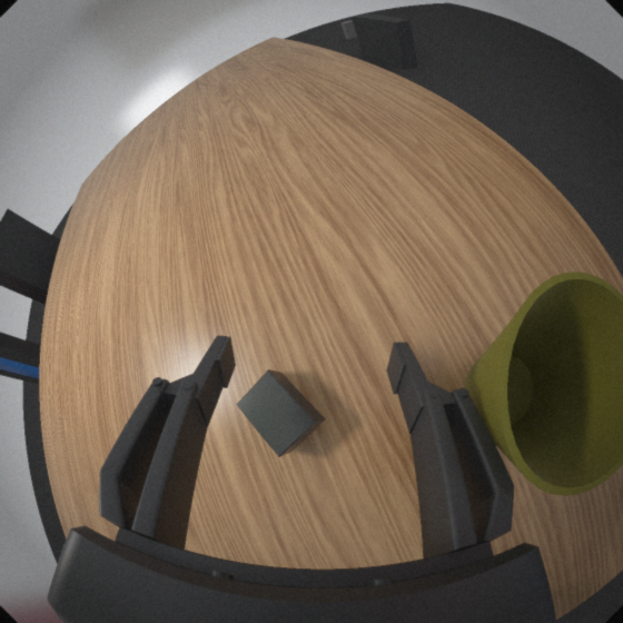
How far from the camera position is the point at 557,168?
2.454ft

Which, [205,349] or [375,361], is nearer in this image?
[375,361]

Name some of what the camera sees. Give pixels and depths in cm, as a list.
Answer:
- block (279, 412): 17.0 cm
- cup (557, 385): 10.6 cm

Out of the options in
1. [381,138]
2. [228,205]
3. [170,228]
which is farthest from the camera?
[170,228]

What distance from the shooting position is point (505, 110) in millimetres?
927

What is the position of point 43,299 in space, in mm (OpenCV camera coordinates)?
(-1979, -86, 1254)

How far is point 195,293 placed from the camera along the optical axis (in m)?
0.262

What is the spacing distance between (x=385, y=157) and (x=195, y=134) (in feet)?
1.320

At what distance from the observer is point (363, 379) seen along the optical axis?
18.2 centimetres

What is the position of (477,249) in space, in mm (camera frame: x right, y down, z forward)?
(132, -49, 179)

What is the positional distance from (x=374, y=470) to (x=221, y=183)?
1.171 ft

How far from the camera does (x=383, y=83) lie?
0.284 meters

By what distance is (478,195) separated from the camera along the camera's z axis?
0.627 feet

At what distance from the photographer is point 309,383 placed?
0.194 meters

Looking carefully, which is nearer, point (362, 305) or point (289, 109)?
point (362, 305)

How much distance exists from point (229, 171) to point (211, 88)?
495 millimetres

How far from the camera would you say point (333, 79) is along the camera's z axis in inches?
12.86

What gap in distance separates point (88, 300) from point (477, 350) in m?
0.562
